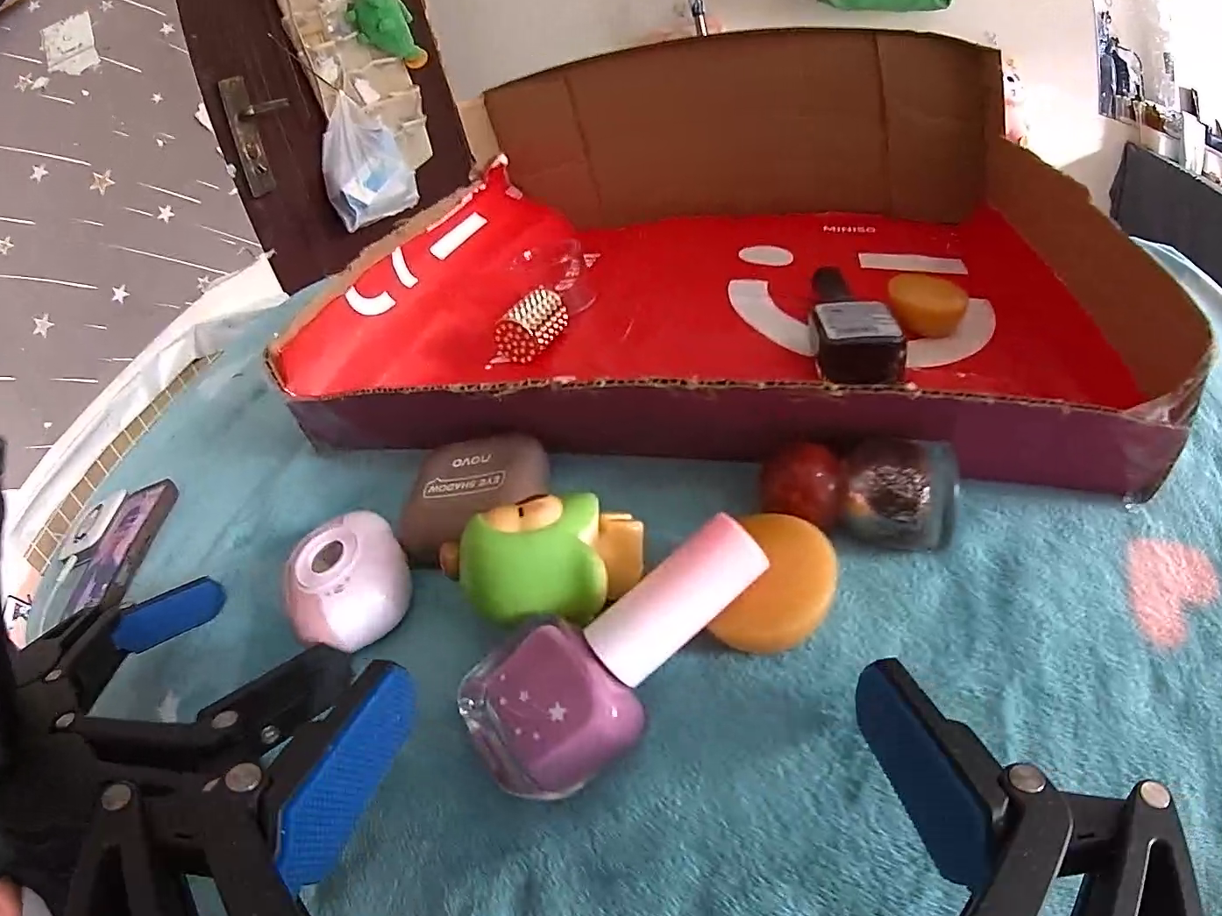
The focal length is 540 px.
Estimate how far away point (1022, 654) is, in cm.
10.9
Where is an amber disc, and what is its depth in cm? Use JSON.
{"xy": [927, 303], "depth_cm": 19.2}
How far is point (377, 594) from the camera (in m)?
0.141
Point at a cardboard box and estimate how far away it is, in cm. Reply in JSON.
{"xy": [807, 436], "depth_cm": 14.8}
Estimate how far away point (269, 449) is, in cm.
26.3
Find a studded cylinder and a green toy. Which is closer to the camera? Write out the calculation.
Studded cylinder: pixel (533, 325), depth ≈ 23.2 cm
Green toy: pixel (531, 569), depth ≈ 12.3 cm
Depths: 12.3 < 23.2
Closer: green toy
